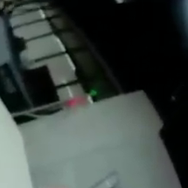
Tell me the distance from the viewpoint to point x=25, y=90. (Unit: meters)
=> The camera is 2.401 m from point x=25, y=90.
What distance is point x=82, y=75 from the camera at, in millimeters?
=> Estimated at 4148 mm.
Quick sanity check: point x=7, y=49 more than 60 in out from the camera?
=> yes
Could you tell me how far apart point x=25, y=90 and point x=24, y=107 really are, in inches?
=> Somewhere around 12.7 in.
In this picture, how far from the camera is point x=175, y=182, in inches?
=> About 98.6 in.
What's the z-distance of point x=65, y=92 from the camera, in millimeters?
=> Somewhere near 3886 mm.
